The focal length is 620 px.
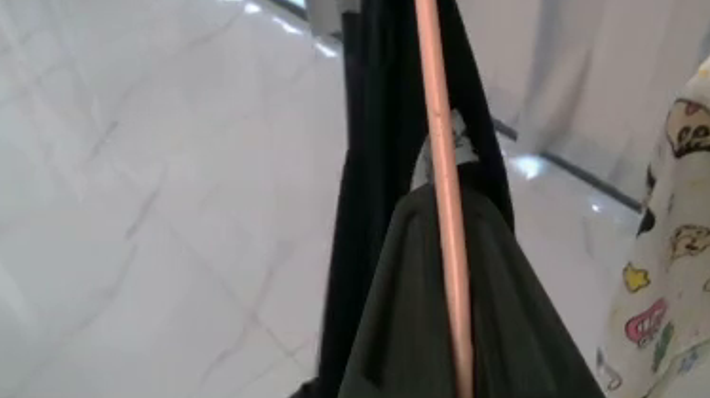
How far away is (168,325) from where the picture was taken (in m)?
1.373

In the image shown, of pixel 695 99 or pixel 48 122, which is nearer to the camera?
pixel 695 99

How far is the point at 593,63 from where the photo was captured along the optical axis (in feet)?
4.937

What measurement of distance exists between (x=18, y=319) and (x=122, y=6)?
1.533 m

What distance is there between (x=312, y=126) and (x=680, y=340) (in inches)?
58.23

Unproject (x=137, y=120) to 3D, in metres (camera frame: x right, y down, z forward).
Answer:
(-0.667, -0.241, 1.944)

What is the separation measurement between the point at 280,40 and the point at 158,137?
0.640 meters

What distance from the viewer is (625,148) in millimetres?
1539

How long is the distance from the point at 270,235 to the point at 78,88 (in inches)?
38.90

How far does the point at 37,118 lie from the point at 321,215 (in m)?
1.010

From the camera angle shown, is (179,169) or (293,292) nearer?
(293,292)

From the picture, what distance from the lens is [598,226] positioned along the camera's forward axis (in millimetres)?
1535

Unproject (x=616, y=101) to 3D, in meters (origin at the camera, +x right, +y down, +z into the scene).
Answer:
(0.650, -0.243, 1.500)

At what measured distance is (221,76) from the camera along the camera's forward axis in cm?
211.1

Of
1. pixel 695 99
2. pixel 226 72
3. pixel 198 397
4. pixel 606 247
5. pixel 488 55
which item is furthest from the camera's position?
pixel 226 72

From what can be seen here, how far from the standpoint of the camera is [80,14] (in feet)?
8.132

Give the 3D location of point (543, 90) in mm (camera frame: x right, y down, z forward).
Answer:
(500, -288, 1610)

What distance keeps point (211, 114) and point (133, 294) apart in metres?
0.703

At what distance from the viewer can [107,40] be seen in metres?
2.314

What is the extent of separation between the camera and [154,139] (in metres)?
1.866

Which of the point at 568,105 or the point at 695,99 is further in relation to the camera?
the point at 568,105

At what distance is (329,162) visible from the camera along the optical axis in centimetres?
176.7

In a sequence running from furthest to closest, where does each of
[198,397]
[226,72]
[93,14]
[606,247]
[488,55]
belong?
[93,14] → [226,72] → [488,55] → [606,247] → [198,397]
